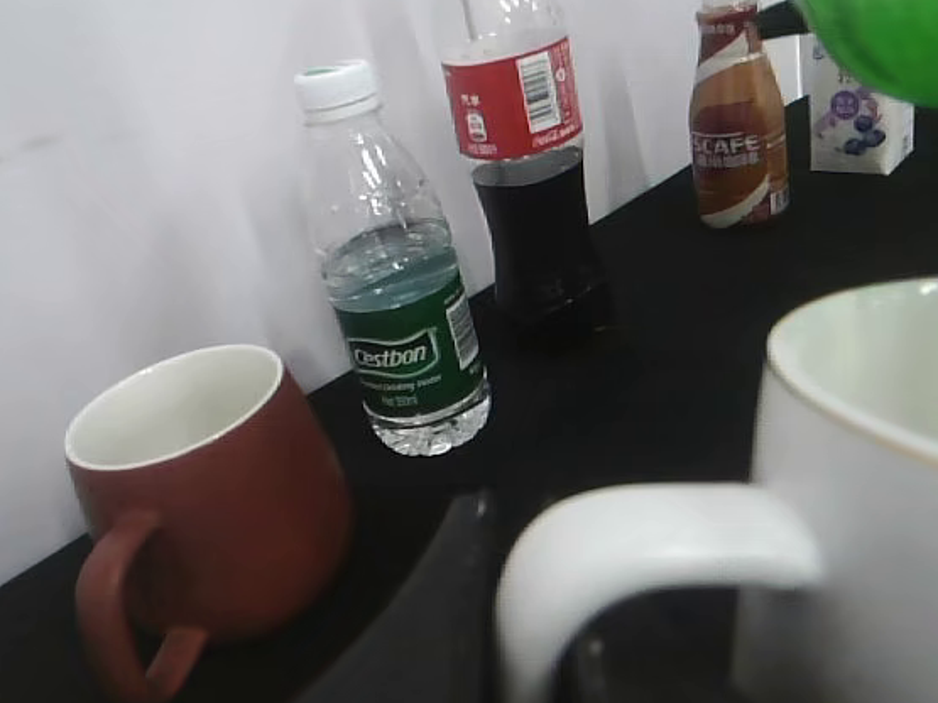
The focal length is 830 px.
**Question:** Measure the width of the reddish-brown mug from the image.
(a) 8.4 cm
(b) 4.5 cm
(c) 2.4 cm
(d) 15.6 cm
**Answer:** (a) 8.4 cm

**Question:** whats closer to the camera the coffee bottle at pixel 736,100 or the cola bottle at pixel 523,146
(a) the cola bottle
(b) the coffee bottle
**Answer:** (a) the cola bottle

**Question:** Of the carton and the reddish-brown mug, which lies nearer to the camera?
(a) the reddish-brown mug
(b) the carton
**Answer:** (a) the reddish-brown mug

